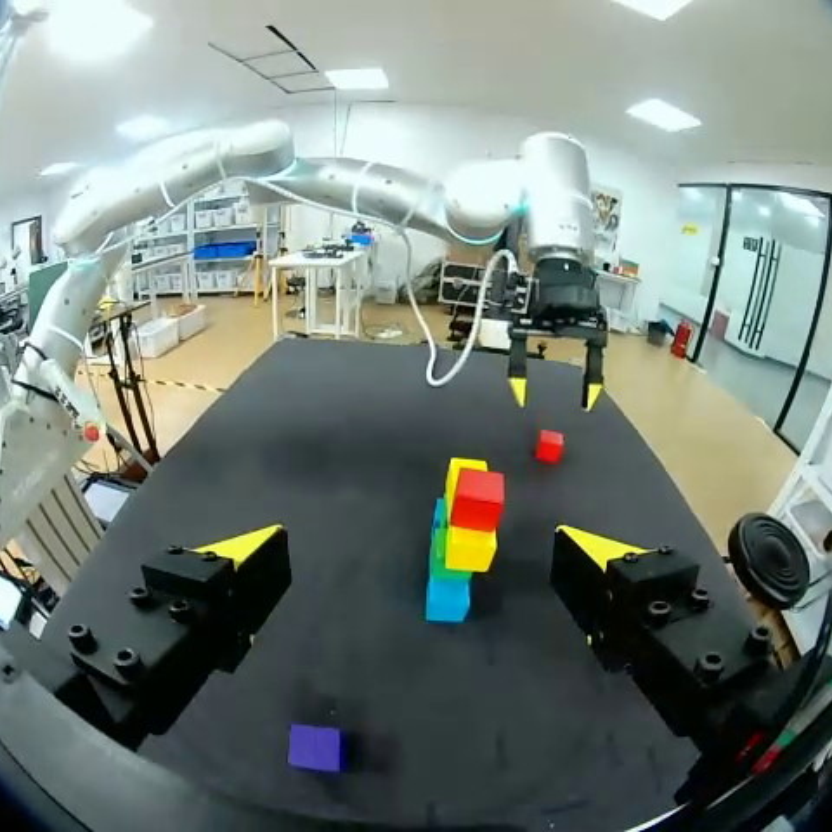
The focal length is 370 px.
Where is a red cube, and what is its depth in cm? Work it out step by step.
Position in the image: (479, 494)
Edge pixels: (473, 530), (483, 471)
Span in pixels = sqrt((483 - 473)**2 + (530 - 471)**2) = 60 px
Physical span ~ 3.9 cm
Distance = focal length * physical span / span in pixels = 370 * 3.9 / 60 = 24.1 cm
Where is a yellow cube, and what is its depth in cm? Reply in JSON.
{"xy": [470, 550], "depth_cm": 22.6}
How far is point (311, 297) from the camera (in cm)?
293.0
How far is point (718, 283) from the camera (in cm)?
319.8
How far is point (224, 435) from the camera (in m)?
0.425
